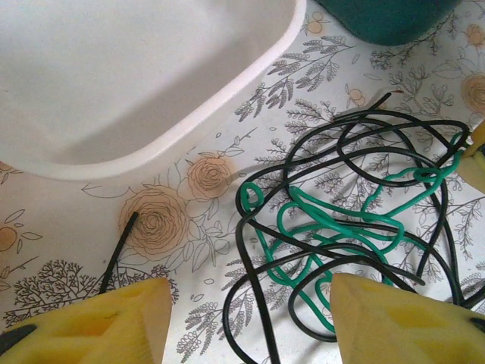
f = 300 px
I need to move sideways to line up with the teal bin near (380,22), and the move is three inches to the right.
In the gripper frame, the vertical correction needed to align with the teal bin near (380,22) is three inches up.
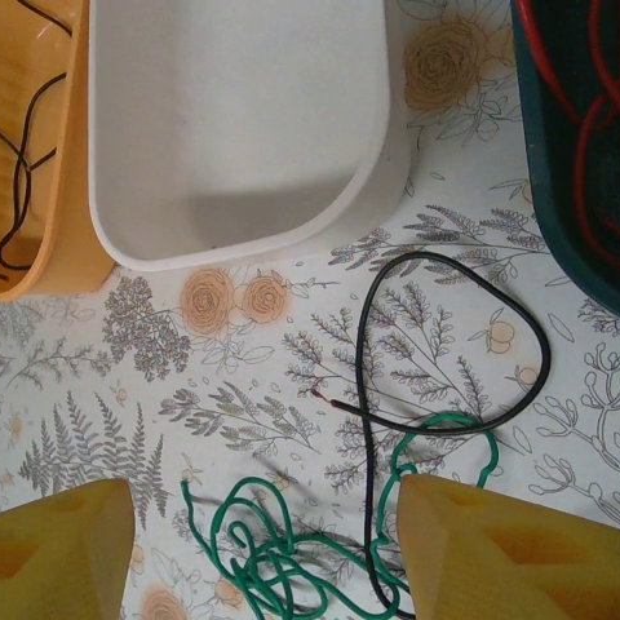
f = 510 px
I need to move sideways to line up with the orange bin near (4,52), and the move is eight inches to the left.
In the gripper frame, the vertical correction needed to align with the white tray near (243,115) is two inches up.
